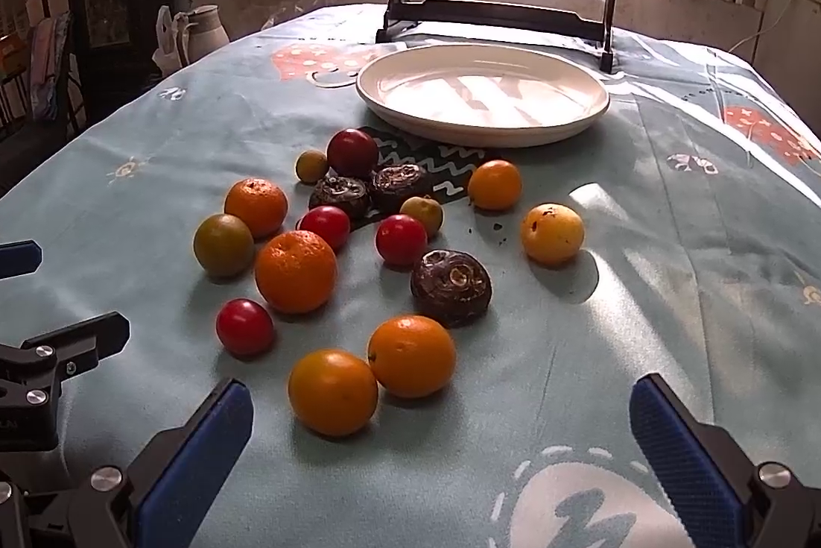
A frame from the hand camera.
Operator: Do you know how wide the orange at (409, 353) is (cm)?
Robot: 3.8 cm
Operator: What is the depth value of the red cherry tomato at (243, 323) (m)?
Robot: 0.213 m
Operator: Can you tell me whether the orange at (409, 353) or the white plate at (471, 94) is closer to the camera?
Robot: The orange
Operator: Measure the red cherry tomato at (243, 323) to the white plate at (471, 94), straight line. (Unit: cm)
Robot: 35.7 cm
